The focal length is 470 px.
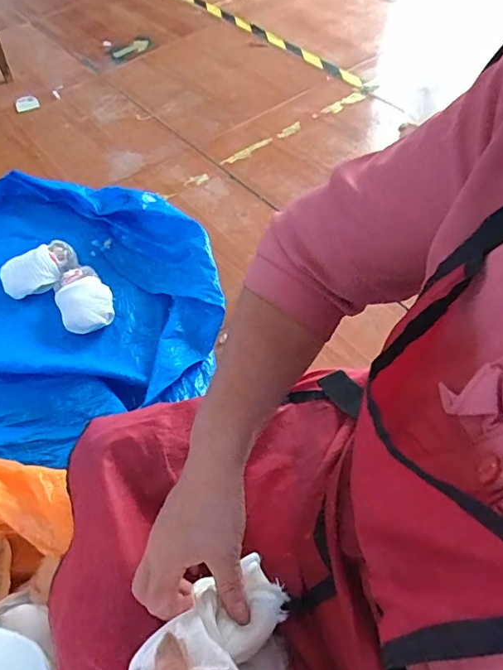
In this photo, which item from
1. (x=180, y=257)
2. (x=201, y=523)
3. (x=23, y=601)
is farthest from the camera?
(x=180, y=257)

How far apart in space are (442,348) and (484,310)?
0.029 metres

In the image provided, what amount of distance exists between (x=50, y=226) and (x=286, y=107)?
86.8 centimetres

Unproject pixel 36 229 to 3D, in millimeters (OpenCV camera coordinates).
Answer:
(-551, -269, 1164)

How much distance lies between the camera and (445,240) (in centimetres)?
28.6

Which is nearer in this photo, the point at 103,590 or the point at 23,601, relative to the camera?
the point at 103,590

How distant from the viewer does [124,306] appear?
3.498 ft

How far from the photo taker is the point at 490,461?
20.8cm

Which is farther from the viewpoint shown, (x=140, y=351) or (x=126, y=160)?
(x=126, y=160)

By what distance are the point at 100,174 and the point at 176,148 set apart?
0.248 meters

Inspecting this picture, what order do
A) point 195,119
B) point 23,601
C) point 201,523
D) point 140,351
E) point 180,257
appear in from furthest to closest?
point 195,119, point 180,257, point 140,351, point 23,601, point 201,523

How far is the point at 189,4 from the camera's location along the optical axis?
6.807 feet

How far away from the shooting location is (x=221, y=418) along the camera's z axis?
366 mm

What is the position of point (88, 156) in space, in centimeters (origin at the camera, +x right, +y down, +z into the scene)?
(-49.5, -53.9, 139.4)

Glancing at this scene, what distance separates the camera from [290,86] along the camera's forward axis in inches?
64.49

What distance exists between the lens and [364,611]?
33.1cm

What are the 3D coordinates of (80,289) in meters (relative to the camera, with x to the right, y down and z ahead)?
(-0.384, -0.102, 1.024)

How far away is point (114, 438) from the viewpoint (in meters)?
0.480

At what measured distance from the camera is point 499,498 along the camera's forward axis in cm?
20.4

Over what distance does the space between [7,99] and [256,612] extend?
5.818ft

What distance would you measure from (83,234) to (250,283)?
2.977 feet

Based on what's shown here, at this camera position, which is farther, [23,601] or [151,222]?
[151,222]

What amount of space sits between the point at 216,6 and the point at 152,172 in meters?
1.175
